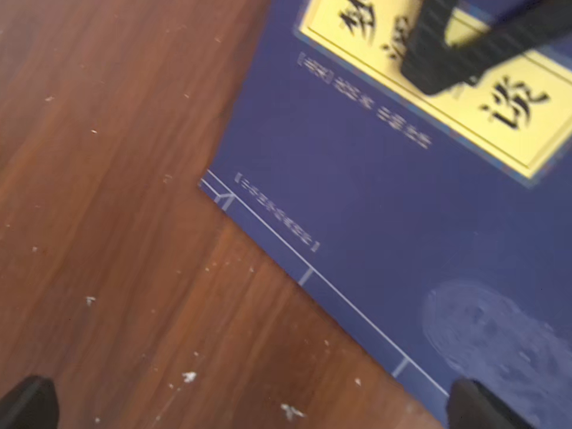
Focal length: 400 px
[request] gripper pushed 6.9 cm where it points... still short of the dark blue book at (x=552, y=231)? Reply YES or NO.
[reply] NO
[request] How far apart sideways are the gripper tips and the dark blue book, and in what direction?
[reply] 8.6 cm to the right
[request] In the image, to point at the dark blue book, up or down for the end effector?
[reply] Up
